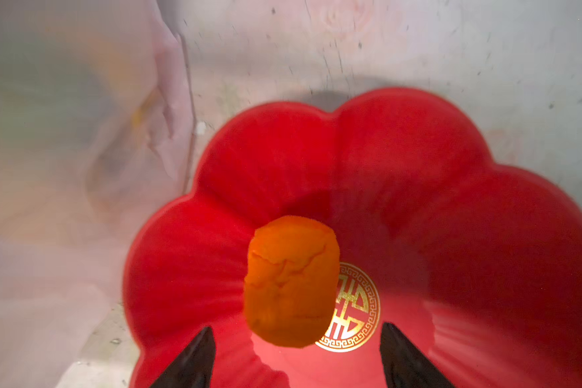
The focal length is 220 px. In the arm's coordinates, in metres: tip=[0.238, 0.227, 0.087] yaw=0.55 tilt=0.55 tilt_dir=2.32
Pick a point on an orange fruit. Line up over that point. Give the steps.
Orange fruit: pixel (291, 286)
Where the gripper would land: (294, 325)
Gap right in the image ≈ -0.002 m
Gap up in the image ≈ 0.016 m
Image right, in the arm's axes = (cos(yaw), sin(yaw)) = (cos(0.55), sin(0.55)) = (0.853, 0.523)
Image up, in the arm's axes = (-sin(yaw), cos(yaw)) = (-0.523, 0.853)
Move = gap right × image right + gap up × image up = -0.002 × (0.853, 0.523) + 0.016 × (-0.523, 0.853) = (-0.010, 0.013) m
New position = tip + move = (0.238, 0.227) + (-0.010, 0.013) = (0.228, 0.240) m
Length of the move = √((-0.010)² + 0.013²) = 0.016 m
Lined up before the move (within 0.02 m)? 0.016 < 0.02, so yes
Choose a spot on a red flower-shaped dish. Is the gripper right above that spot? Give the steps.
Red flower-shaped dish: pixel (454, 224)
Where the gripper would land: (294, 325)
Gap right in the image ≈ 0.096 m
Gap up in the image ≈ 0.043 m
Image right, in the arm's axes = (cos(yaw), sin(yaw)) = (cos(0.55), sin(0.55)) = (0.853, 0.523)
Image up, in the arm's axes = (-sin(yaw), cos(yaw)) = (-0.523, 0.853)
Move = gap right × image right + gap up × image up = 0.096 × (0.853, 0.523) + 0.043 × (-0.523, 0.853) = (0.059, 0.087) m
New position = tip + move = (0.238, 0.227) + (0.059, 0.087) = (0.297, 0.314) m
Length of the move = √(0.059² + 0.087²) = 0.105 m
Lined up (within 0.02 m)? 0.105 ≥ 0.02, so no
